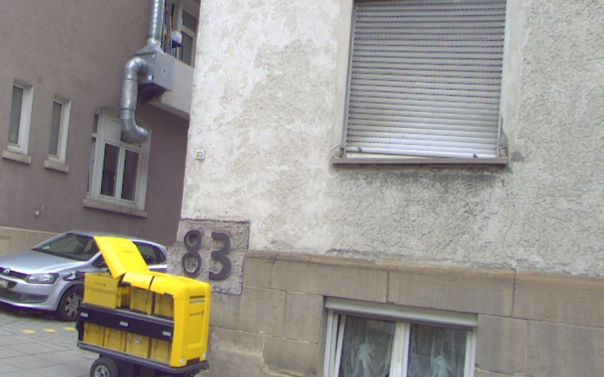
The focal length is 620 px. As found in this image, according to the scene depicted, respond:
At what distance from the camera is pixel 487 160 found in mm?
5876

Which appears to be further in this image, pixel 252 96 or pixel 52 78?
pixel 52 78

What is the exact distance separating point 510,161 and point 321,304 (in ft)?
7.00

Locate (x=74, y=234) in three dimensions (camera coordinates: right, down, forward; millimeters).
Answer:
(-4562, 879, 11867)

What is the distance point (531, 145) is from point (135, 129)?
9251 mm

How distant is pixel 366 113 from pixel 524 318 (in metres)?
2.39

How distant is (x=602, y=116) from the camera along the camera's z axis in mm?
5599

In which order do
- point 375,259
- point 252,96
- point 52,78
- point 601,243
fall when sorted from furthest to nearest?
point 52,78
point 252,96
point 375,259
point 601,243

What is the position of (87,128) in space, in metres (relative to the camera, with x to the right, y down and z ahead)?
(-4.48, -1.23, 12.53)

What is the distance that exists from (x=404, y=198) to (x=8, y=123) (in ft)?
25.5

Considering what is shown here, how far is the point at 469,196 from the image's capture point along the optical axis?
5.94 meters

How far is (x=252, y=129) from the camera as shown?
6892 mm

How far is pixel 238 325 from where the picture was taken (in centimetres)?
653

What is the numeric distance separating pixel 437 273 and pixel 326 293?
1073 mm

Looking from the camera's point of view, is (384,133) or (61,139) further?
(61,139)

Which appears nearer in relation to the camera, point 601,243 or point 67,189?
point 601,243

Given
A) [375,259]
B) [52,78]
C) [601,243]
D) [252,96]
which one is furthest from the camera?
[52,78]

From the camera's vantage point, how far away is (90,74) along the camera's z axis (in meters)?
12.6

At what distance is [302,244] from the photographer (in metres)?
6.48

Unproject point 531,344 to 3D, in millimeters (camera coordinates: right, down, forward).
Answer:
(1891, 1271, 5453)

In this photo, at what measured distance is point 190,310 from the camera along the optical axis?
5.66 meters

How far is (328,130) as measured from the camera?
21.4ft

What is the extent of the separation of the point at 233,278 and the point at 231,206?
796 millimetres
